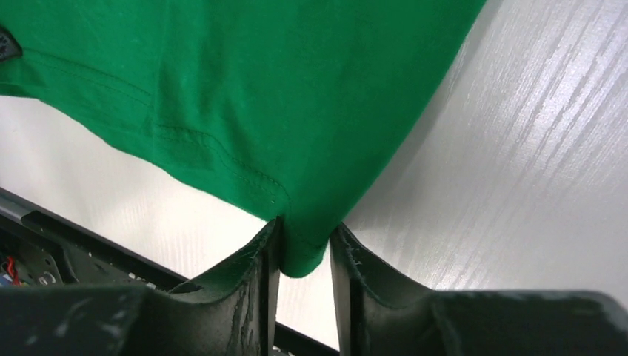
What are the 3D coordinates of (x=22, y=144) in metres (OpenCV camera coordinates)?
(-0.211, -0.026, 0.228)

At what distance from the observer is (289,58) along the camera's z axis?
0.389 feet

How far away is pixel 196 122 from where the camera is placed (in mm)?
149

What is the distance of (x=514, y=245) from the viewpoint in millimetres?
121

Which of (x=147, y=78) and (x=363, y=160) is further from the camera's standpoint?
(x=147, y=78)

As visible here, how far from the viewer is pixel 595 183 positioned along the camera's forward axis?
0.333 feet

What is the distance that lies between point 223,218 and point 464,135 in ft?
0.424

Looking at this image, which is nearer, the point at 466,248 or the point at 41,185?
the point at 466,248

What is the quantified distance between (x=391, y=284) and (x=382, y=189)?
0.204 ft

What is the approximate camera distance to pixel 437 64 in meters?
0.102

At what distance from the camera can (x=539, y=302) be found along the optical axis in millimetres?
33

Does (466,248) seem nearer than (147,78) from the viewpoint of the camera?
Yes

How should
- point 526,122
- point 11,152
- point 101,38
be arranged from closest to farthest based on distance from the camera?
point 526,122 → point 101,38 → point 11,152

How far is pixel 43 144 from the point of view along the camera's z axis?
0.715ft

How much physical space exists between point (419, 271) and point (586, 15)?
0.349ft

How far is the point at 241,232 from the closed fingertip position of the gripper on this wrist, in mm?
48

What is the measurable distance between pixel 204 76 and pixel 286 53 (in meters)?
0.040

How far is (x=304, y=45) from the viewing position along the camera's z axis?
4.50 inches

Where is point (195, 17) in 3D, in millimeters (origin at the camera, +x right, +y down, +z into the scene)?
(-47, -64, 126)

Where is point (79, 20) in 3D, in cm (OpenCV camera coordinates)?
(-11.3, -7.7, 15.2)

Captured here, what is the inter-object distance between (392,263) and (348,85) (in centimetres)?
8.3

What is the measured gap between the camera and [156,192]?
0.628ft

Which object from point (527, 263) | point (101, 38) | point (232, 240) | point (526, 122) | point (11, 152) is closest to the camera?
point (526, 122)

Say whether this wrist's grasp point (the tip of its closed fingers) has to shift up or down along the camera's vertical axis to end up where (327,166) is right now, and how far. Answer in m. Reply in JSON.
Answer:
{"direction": "up", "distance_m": 0.026}

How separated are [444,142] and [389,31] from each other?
0.043m

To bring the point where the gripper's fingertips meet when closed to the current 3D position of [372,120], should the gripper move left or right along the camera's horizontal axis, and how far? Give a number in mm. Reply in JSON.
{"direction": "right", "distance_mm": 25}

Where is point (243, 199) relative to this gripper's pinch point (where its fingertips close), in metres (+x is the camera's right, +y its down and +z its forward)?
(-0.031, -0.011, 0.007)
